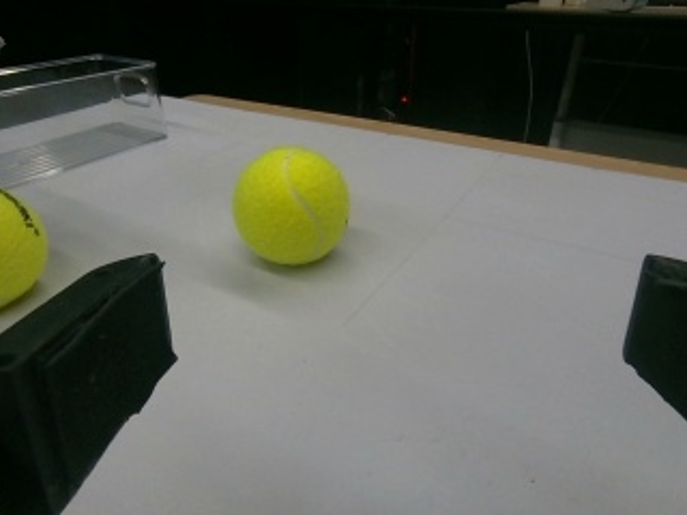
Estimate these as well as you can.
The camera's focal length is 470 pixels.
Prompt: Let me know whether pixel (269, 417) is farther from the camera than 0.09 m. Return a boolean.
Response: True

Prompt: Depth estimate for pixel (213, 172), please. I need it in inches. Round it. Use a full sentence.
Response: In this image, the depth of pixel (213, 172) is roughly 16 in.

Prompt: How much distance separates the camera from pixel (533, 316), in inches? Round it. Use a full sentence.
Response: Relative to the camera, pixel (533, 316) sits at a depth of 9 in.

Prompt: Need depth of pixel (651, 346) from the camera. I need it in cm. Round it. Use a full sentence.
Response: The range from the camera to pixel (651, 346) is 8 cm.

